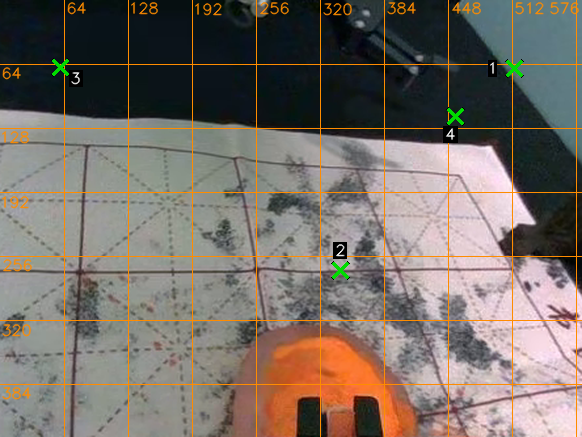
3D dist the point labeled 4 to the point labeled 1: 157 mm.
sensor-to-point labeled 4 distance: 504 mm.
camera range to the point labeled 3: 394 mm.
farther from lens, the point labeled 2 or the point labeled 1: The point labeled 1.
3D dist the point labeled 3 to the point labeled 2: 256 mm.
